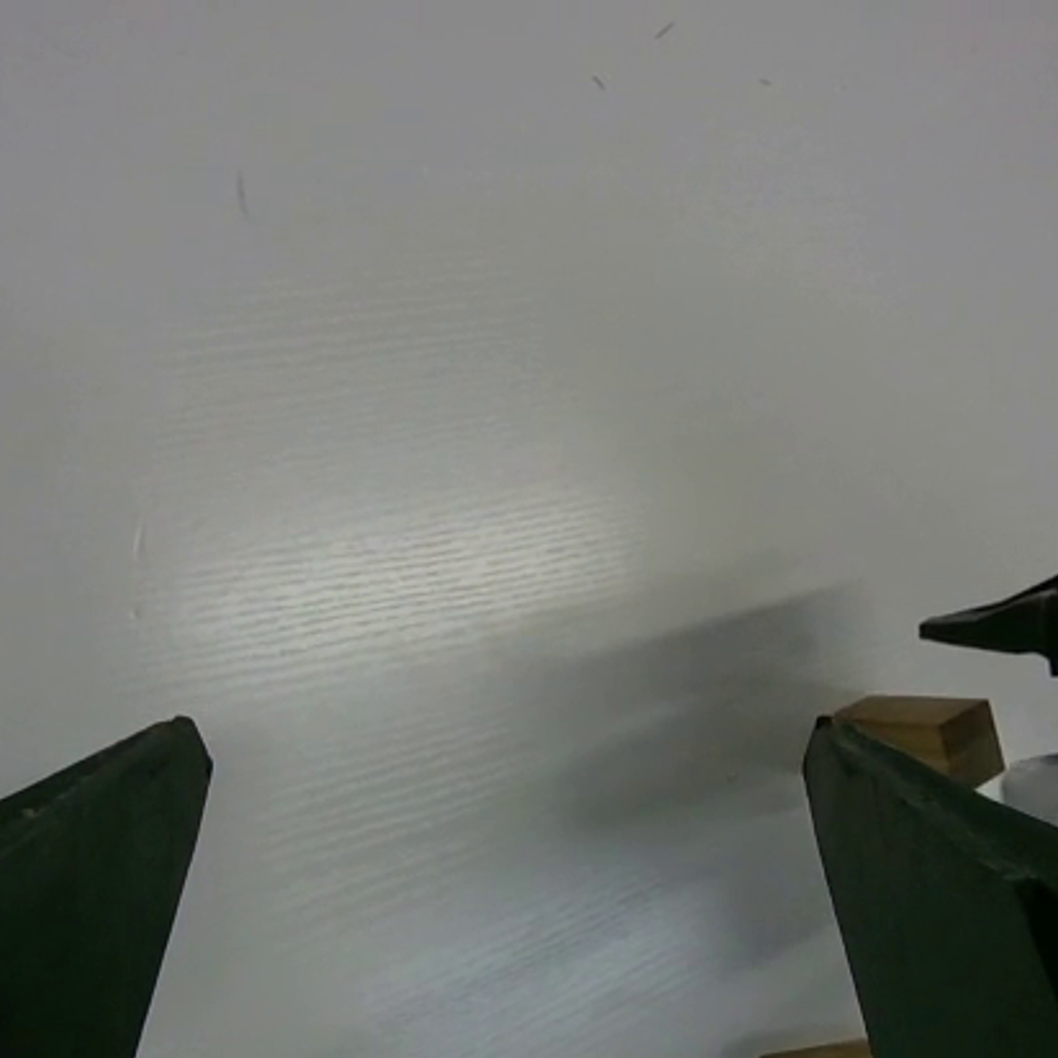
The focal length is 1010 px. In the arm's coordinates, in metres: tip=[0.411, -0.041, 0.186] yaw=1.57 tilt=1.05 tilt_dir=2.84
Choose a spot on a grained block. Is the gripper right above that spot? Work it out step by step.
Grained block: pixel (951, 733)
Where the gripper would land: (256, 735)
Error right in the picture ≈ 0.241 m
Error up in the picture ≈ -0.003 m
Picture right, in the arm's axes = (cos(yaw), sin(yaw)) = (cos(1.57), sin(1.57)) = (0.001, 1.000)
Picture up, in the arm's axes = (-sin(yaw), cos(yaw)) = (-1.000, 0.001)
Move = error right × picture right + error up × picture up = 0.241 × (0.001, 1.000) + (-0.003) × (-1.000, 0.001) = (0.003, 0.241) m
Target = tip + move = (0.411, -0.041) + (0.003, 0.241) = (0.414, 0.200) m
Distance to move = √(0.003² + 0.241²) = 0.241 m
Lined up (within 0.02 m)? 0.241 ≥ 0.02, so no
